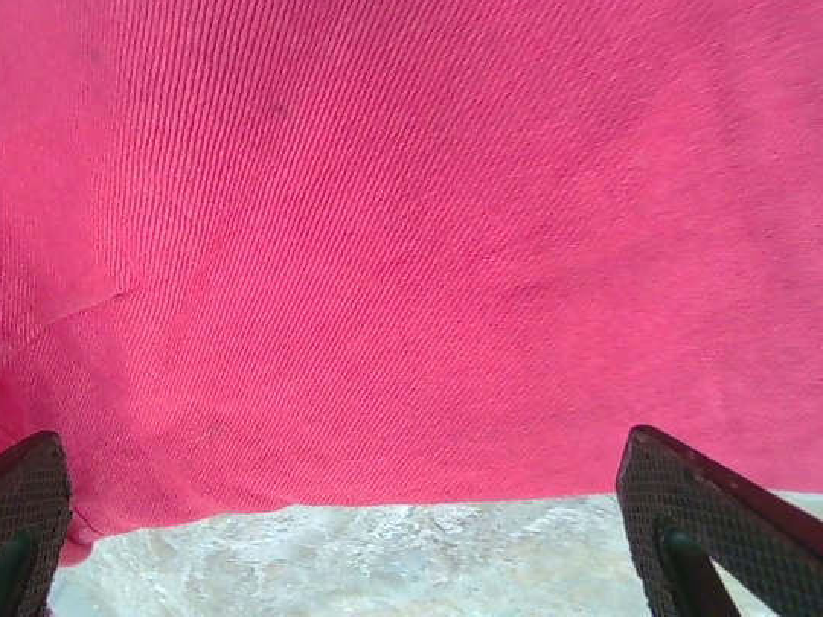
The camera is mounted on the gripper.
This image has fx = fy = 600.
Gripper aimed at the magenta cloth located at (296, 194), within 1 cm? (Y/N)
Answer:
N
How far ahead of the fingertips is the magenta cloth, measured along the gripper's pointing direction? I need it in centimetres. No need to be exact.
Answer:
6
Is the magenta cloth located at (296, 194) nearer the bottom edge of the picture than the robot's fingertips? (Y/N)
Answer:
N
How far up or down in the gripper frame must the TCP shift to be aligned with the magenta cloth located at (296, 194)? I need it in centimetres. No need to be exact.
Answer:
2 up
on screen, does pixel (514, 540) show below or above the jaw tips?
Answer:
below
